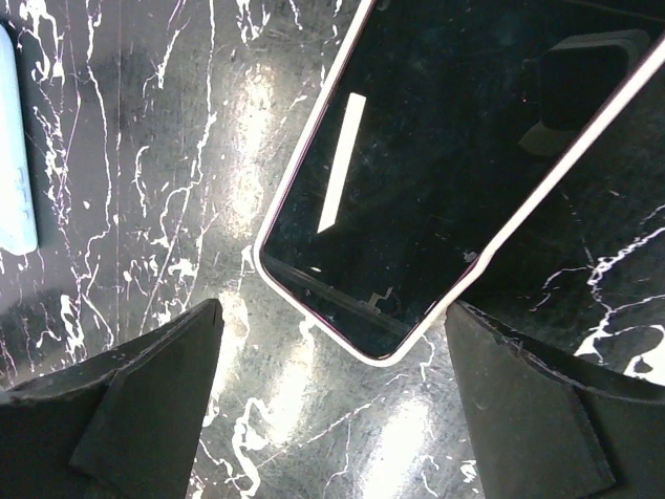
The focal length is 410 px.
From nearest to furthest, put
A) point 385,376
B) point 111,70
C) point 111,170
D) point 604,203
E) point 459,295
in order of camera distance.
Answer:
1. point 604,203
2. point 459,295
3. point 385,376
4. point 111,70
5. point 111,170

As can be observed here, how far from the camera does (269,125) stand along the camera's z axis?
0.541 feet

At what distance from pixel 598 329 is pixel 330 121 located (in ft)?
0.363

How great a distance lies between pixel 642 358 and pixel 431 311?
65 mm

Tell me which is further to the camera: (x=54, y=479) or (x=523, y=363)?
(x=523, y=363)

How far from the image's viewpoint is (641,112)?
10.6cm

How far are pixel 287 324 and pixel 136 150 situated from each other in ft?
0.383

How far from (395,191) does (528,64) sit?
5.2 centimetres

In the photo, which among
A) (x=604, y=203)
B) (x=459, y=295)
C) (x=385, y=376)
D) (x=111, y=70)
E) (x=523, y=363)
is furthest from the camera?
(x=111, y=70)

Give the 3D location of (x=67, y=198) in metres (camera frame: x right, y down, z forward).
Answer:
(-0.164, -0.032, 0.255)

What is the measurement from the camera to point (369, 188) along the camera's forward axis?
14.1 cm

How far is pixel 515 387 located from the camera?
0.292ft

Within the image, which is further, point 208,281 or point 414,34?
point 208,281

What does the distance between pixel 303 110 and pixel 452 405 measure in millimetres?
130

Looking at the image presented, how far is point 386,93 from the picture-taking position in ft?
0.420

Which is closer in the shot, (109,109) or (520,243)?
(520,243)

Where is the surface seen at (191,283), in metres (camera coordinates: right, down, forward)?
(-0.076, 0.018, 0.222)

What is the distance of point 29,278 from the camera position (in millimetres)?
317

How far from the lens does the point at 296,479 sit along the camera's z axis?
23.3 centimetres

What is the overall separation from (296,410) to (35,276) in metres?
0.239

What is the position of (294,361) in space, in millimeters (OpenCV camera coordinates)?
(-19, 55, 202)

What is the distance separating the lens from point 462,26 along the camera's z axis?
0.113 meters

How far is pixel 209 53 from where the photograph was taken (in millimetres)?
168
